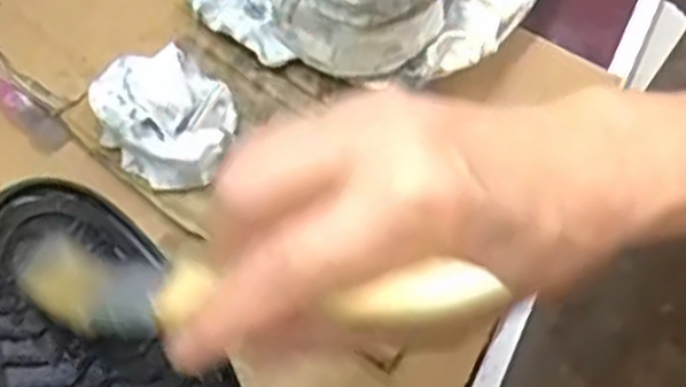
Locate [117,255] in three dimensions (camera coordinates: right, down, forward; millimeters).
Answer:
(-76, 21, 312)

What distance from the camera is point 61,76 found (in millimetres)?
432

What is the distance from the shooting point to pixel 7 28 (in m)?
0.444

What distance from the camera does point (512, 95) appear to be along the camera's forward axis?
0.477 m

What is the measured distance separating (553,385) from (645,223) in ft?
3.247

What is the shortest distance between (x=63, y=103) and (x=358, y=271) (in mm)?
242

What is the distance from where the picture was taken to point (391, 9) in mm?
398

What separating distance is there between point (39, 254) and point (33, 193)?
24 mm

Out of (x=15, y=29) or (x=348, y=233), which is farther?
(x=15, y=29)

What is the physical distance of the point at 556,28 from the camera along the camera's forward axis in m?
0.495

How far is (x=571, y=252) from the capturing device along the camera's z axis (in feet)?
0.851

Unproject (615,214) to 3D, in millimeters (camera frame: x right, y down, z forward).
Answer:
(78, 6, 266)

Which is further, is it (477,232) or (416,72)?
(416,72)

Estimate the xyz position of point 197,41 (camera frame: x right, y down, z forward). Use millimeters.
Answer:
(-71, -74, 452)

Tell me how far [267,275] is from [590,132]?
112 millimetres

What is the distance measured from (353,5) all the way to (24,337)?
0.659 ft

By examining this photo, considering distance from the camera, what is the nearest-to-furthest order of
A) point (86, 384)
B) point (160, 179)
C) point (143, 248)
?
point (86, 384), point (143, 248), point (160, 179)

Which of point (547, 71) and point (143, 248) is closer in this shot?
point (143, 248)

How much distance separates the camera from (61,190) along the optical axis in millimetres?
311

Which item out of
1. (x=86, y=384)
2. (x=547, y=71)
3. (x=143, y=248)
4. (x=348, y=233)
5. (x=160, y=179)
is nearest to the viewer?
(x=348, y=233)

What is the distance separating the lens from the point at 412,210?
23.1 centimetres

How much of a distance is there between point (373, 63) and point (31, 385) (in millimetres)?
223

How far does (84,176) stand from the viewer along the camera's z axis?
421 mm
